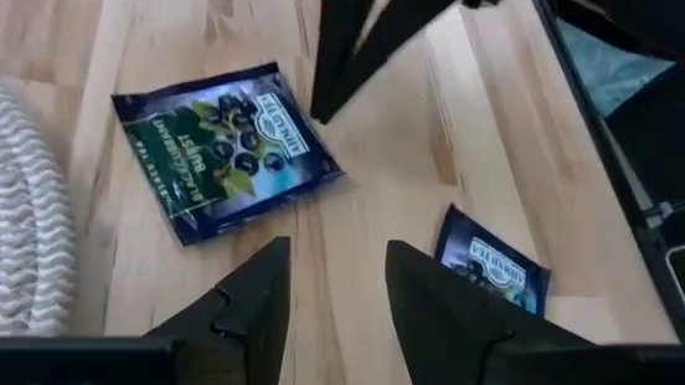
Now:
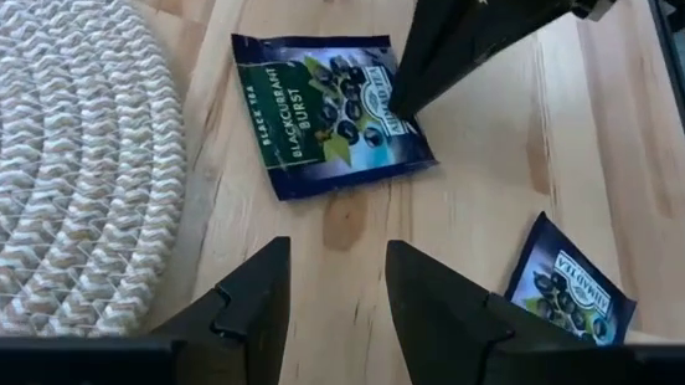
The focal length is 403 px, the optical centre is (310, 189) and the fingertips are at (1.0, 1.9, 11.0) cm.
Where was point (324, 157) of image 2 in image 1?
[226, 193]
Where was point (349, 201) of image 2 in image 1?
[255, 233]
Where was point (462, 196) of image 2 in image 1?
[371, 204]
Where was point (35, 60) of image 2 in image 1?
out of view
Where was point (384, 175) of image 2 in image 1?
[289, 199]
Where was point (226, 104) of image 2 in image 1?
[114, 166]
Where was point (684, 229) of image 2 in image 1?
[587, 191]
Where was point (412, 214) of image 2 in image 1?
[323, 232]
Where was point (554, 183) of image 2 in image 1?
[460, 173]
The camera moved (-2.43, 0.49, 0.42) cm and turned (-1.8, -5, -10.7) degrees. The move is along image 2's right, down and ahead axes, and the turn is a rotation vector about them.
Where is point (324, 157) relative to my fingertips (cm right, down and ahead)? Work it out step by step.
Same point in image 1: (226, 193)
Lens distortion: small
Corrected for the turn = (226, 193) rotated by (1.8, 5, 10.7) degrees = (264, 168)
Disparity in x = 264 − 324 = -60 px
Pixels from centre = 264 − 310 = -46 px
Depth = (focal length × move right − pixels from centre × move ahead) / disparity = (403 × (-2.43) − (-46) × 0.42) / (-60) = (-979.29 − (-19.32)) / (-60) = -959.97 / (-60) = 16.0 cm
Right of the camera = (x − centre x) × depth / focal length = (324 − 310) × 16.0 / 403 = 0.6 cm
Down from the camera = (y − centre y) × depth / focal length = (157 − 189) × 16.0 / 403 = -1.3 cm
From the fingertips = (right, down, depth) − fingertips = (0.6, -1.3, 16.0) − (1.0, 1.9, 11.0) = (-0.4, -3.2, 5.0) cm
Between the fingers? no
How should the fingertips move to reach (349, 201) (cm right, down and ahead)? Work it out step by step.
Same point in image 1: (255, 233)
Lens distortion: small
Corrected for the turn = (255, 233) rotated by (1.8, 5, 10.7) degrees = (284, 212)
Disparity in x = 284 − 349 = -65 px
Pixels from centre = 284 − 310 = -26 px
Depth = (focal length × move right − pixels from centre × move ahead) / disparity = (403 × (-2.43) − (-26) × 0.42) / (-65) = (-979.29 − (-10.92)) / (-65) = -968.37 / (-65) = 14.9 cm
Right of the camera = (x − centre x) × depth / focal length = (349 − 310) × 14.9 / 403 = 1.4 cm
Down from the camera = (y − centre y) × depth / focal length = (201 − 189) × 14.9 / 403 = 0.4 cm
From the fingertips = (right, down, depth) − fingertips = (1.4, 0.4, 14.9) − (1.0, 1.9, 11.0) = (0.4, -1.5, 3.9) cm
Between the fingers? no
